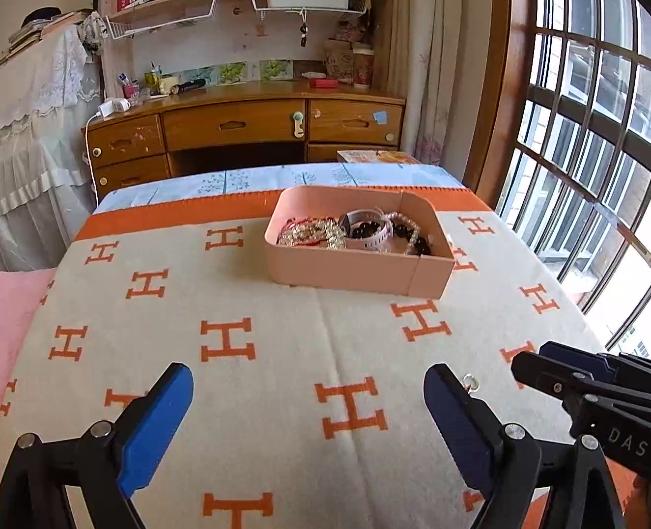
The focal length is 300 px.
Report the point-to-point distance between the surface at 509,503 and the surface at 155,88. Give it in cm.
153.8

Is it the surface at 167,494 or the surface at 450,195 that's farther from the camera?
surface at 450,195

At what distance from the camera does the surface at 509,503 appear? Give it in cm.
4.0

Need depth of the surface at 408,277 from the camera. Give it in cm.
27.4

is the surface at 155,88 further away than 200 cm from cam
nope

